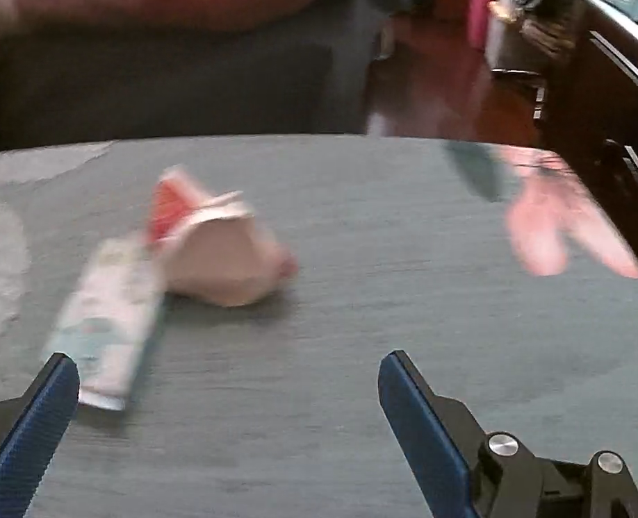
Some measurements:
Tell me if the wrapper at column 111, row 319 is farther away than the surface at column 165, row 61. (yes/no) no
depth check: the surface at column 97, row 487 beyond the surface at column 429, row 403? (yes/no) yes
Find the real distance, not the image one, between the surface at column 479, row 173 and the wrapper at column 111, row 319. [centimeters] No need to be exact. The distance of the surface at column 479, row 173 from the wrapper at column 111, row 319 is about 27 cm.
